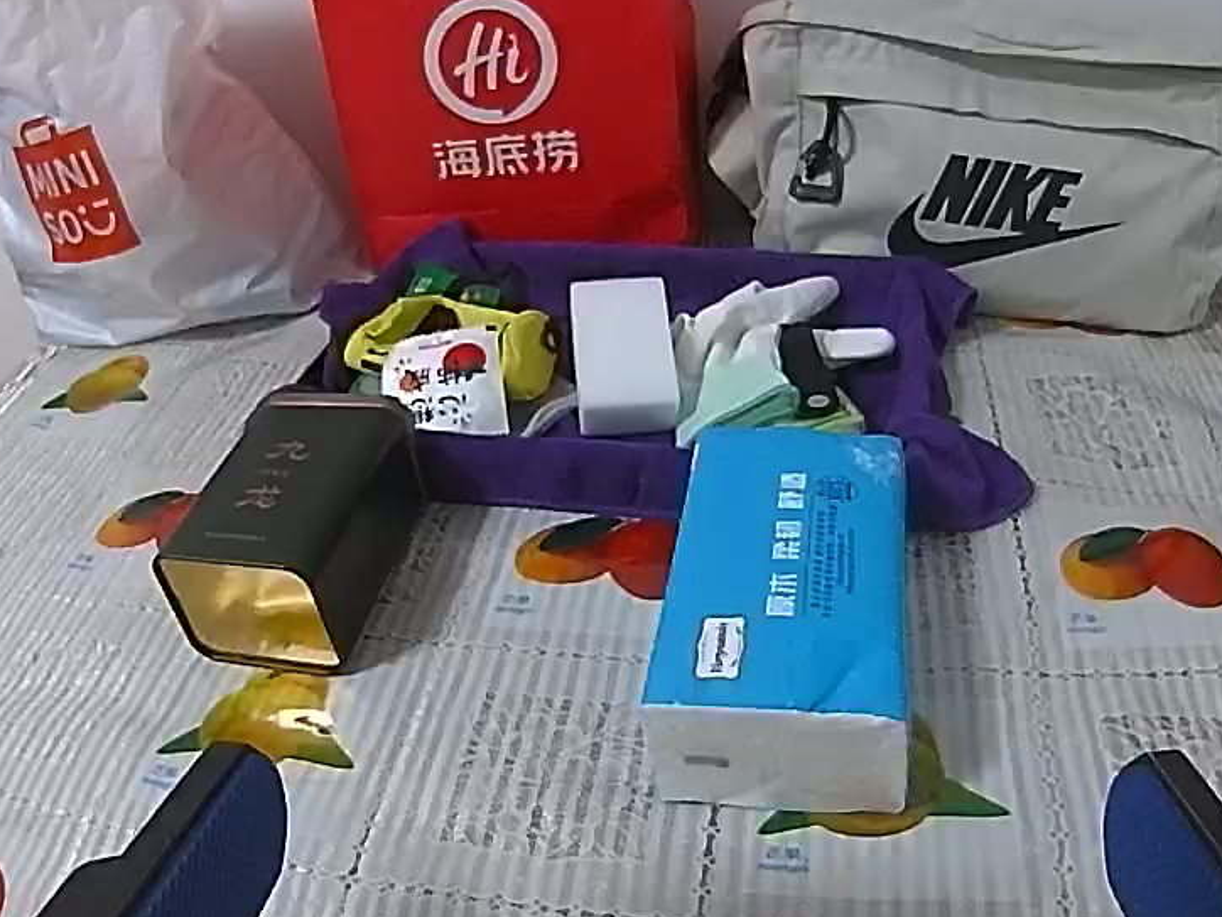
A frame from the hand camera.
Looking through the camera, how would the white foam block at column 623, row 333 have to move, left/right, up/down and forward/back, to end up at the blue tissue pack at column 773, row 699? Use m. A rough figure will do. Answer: 0.06 metres right / 0.14 metres down / 0.20 metres back
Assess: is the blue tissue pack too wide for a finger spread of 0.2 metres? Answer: No
